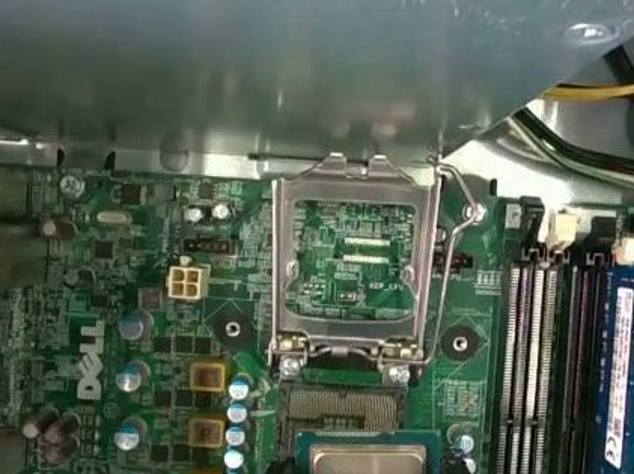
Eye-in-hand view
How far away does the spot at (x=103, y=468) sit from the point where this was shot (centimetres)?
19.8
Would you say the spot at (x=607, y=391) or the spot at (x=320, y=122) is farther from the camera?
spot at (x=607, y=391)
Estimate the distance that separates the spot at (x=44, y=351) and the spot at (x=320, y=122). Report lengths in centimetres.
12.8
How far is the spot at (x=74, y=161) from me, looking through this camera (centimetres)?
20.6
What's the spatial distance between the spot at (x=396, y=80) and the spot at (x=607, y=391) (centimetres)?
13.8
